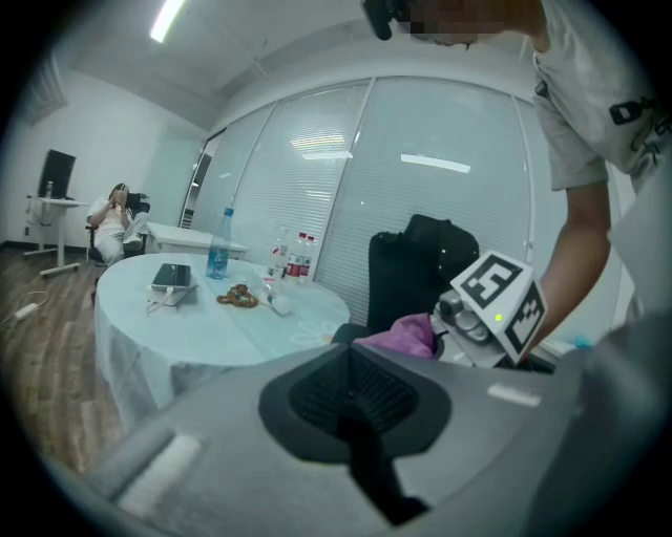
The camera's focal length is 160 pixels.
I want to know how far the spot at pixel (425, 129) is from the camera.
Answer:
That's 72.6 centimeters.
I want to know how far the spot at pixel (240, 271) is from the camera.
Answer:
That's 63.6 centimeters.
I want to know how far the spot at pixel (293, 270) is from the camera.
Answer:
That's 68.9 centimeters.
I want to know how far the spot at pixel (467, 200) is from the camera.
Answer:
That's 66.0 centimeters.
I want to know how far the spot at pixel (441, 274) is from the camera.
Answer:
That's 53.4 centimeters.
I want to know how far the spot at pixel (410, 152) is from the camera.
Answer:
That's 76.7 centimeters.
